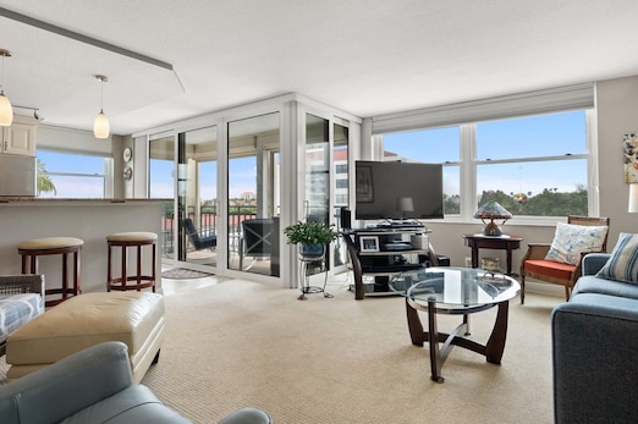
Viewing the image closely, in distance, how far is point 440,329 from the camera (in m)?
2.97

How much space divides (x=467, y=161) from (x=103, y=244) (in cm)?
450

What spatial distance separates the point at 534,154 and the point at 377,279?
8.09 feet

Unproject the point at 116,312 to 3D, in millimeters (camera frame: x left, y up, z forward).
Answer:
(1031, -510, 1762)

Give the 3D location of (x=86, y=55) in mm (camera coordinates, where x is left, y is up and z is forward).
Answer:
(1953, 1309, 2875)

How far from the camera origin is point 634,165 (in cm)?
390

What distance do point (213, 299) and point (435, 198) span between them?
2.92 meters

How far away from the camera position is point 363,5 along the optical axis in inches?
95.0

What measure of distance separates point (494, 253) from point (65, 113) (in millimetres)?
5943

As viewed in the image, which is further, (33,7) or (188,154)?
(188,154)

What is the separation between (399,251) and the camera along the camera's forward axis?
4.12m

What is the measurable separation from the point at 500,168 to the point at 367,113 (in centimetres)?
191

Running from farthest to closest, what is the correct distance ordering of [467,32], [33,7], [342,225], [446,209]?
[446,209] > [342,225] > [467,32] > [33,7]

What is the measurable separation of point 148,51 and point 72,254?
1996 mm

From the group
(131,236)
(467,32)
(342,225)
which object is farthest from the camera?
(342,225)

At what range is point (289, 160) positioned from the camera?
4.41 metres

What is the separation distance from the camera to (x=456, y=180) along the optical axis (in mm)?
5043

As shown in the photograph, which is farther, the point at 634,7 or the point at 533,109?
the point at 533,109

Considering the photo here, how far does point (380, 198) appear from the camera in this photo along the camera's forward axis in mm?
4389

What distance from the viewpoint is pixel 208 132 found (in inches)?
209

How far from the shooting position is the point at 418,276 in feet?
9.14

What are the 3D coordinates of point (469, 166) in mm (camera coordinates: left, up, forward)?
(-1978, 597, 4922)
